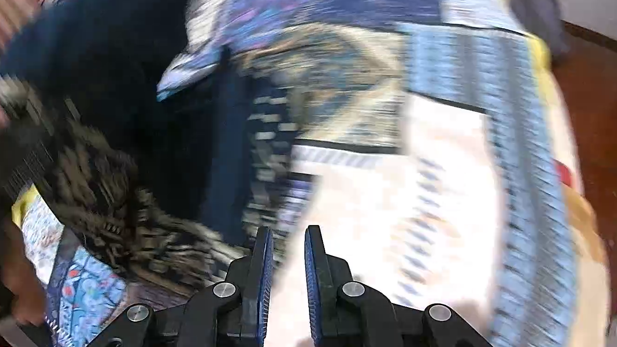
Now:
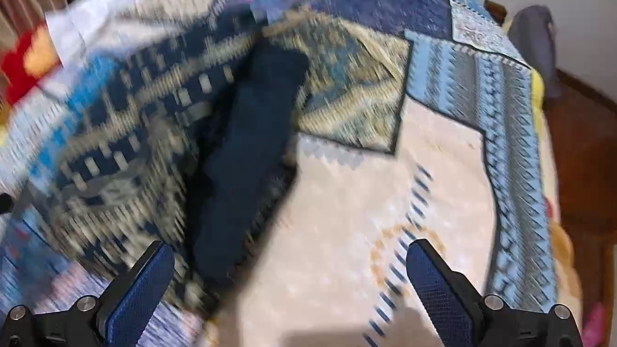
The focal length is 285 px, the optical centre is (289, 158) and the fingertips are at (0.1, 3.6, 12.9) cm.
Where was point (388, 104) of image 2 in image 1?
[389, 102]
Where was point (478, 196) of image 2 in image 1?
[486, 179]
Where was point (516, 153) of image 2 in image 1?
[522, 127]
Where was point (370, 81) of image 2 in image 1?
[369, 83]
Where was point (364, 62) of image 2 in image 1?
[361, 64]
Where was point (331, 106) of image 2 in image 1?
[336, 114]
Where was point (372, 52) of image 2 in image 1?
[368, 52]
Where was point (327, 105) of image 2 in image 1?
[332, 113]
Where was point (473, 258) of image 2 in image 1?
[485, 240]
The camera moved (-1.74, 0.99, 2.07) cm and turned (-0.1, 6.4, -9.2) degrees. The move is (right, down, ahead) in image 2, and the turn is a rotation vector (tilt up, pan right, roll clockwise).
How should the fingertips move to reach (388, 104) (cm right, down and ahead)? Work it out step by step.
Same point in image 1: (389, 102)
Lens distortion: small
With the camera's turn undone = (389, 102) rotated by (0.1, -6.4, 9.2) degrees = (362, 117)
Parallax in x = 362 - 388 = -26 px
Pixels from centre = 362 - 289 = 73 px
Depth = (focal length * move right - pixels from centre * move ahead) / parallax = (285 * (-1.74) - 73 * 2.07) / (-26) = (-495.9 - 151.11) / (-26) = -647.01 / (-26) = 24.9 cm
Right of the camera ≈ 9.1 cm
Down from the camera ≈ -5.0 cm
Offset = (right, down, depth) - fingertips = (9.1, -5.0, 24.9) - (0.1, 3.6, 12.9) = (9.0, -8.6, 12.0) cm
Is that point where the fingertips would close? no
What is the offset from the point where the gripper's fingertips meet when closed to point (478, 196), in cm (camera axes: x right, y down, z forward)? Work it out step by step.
Same point in image 1: (486, 179)
Lens distortion: significant, but it mostly cancels in the depth
With the camera's turn undone = (486, 179) rotated by (0.1, -6.4, 9.2) degrees = (437, 204)
Parallax in x = 437 - 478 = -41 px
Pixels from centre = 437 - 289 = 148 px
Depth = (focal length * move right - pixels from centre * move ahead) / parallax = (285 * (-1.74) - 148 * 2.07) / (-41) = (-495.9 - 306.36) / (-41) = -802.26 / (-41) = 19.6 cm
Right of the camera ≈ 15.6 cm
Down from the camera ≈ 3.2 cm
Offset = (right, down, depth) - fingertips = (15.6, 3.2, 19.6) - (0.1, 3.6, 12.9) = (15.5, -0.4, 6.7) cm
Is that point where the fingertips would close? no
